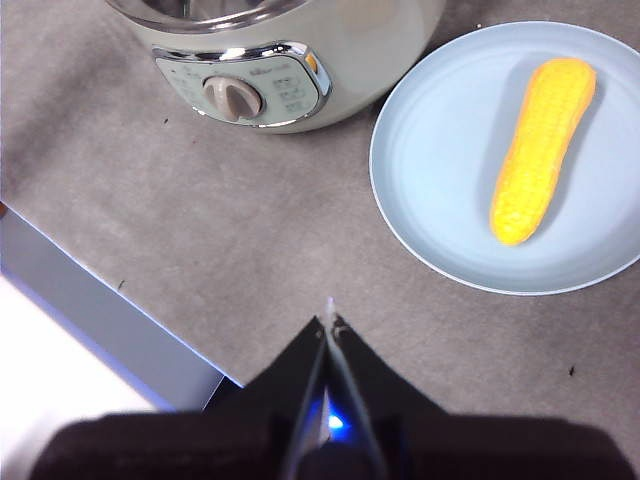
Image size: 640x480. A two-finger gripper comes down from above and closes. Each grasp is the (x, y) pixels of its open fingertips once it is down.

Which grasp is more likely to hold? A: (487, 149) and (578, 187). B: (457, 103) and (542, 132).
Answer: A

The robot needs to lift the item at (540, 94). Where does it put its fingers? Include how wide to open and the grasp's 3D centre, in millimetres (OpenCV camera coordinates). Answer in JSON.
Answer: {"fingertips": [[492, 148], [577, 170]], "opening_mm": 56, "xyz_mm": [141, -55, 311]}

